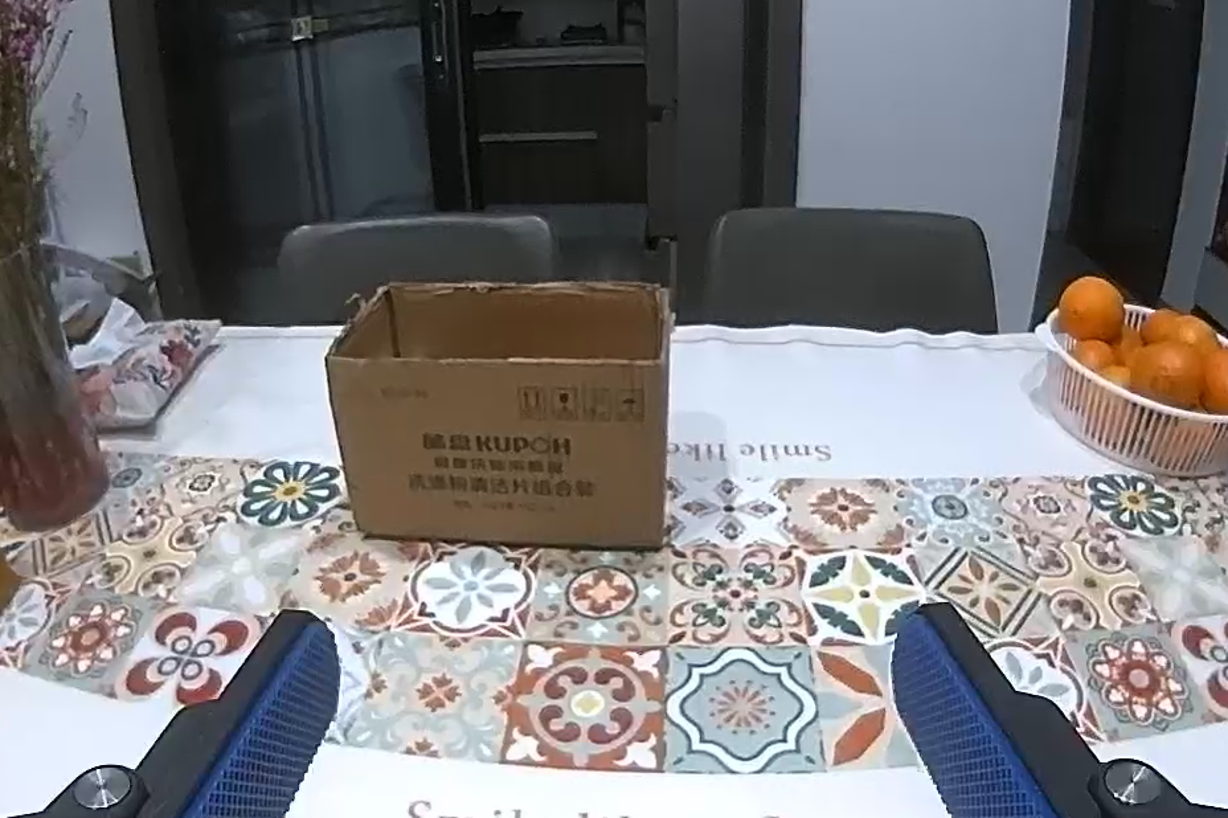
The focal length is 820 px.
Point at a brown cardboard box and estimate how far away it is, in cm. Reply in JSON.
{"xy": [492, 410], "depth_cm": 53.3}
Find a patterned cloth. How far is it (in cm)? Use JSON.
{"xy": [1140, 602], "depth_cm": 49.7}
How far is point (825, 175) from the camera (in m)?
1.624
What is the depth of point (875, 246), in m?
0.954
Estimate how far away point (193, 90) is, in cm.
173.0
